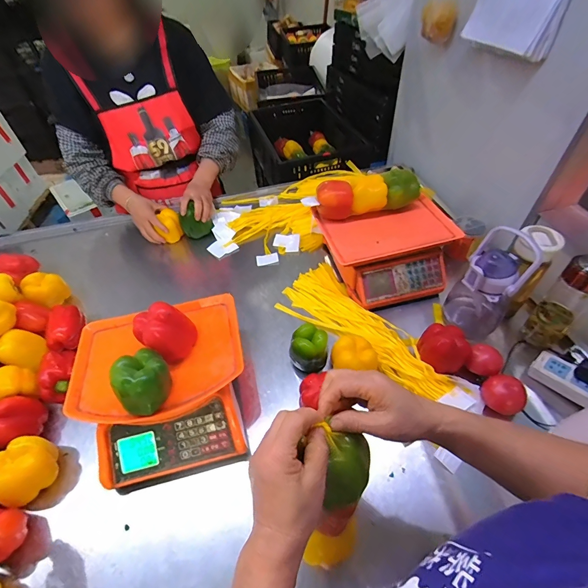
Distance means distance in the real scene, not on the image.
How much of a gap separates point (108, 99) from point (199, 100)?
257mm

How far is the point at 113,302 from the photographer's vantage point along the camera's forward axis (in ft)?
3.37

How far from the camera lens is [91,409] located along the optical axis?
0.53 m

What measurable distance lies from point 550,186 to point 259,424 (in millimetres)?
1092

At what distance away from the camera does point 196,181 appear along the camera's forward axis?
993 mm

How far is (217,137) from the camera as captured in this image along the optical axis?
3.456ft

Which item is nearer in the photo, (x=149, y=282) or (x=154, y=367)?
(x=154, y=367)

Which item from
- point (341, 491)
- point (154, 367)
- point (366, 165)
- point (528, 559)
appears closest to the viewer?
point (528, 559)

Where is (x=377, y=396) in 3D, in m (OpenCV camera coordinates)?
(0.090, 0.110, 0.351)

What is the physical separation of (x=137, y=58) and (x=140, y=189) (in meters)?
0.36

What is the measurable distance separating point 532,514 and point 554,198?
3.673 ft

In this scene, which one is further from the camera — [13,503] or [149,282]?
[149,282]

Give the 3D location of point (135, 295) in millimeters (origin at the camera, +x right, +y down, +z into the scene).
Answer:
(-532, 6, 1095)

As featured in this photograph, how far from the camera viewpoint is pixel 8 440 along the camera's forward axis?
1.875 ft

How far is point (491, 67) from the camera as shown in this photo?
30.39 inches

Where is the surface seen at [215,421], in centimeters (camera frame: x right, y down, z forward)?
(-13.4, 21.8, 55.7)

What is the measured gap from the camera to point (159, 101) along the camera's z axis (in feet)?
3.05

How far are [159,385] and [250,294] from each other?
0.39 meters

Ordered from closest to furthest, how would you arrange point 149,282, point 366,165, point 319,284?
point 319,284 → point 149,282 → point 366,165

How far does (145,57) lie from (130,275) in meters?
0.64

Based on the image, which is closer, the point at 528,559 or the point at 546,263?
the point at 528,559

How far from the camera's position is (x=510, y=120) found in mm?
886

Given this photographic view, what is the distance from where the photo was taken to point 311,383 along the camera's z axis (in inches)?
23.14
